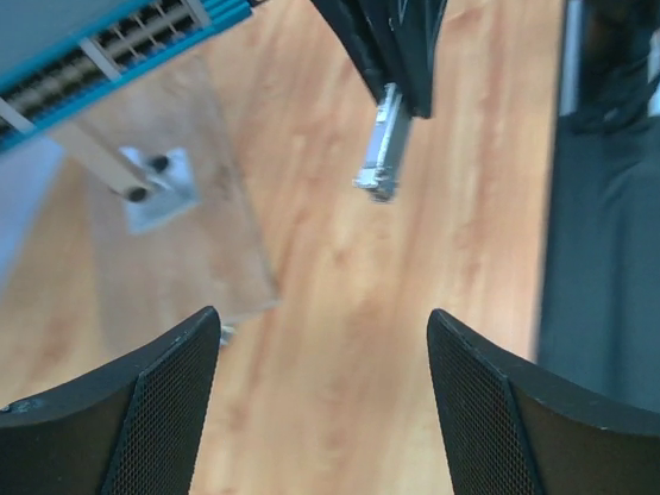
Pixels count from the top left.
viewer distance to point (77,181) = 69cm
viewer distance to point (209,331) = 14cm
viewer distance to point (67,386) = 9cm
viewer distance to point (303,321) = 49cm
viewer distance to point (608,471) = 5cm
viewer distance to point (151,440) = 9cm
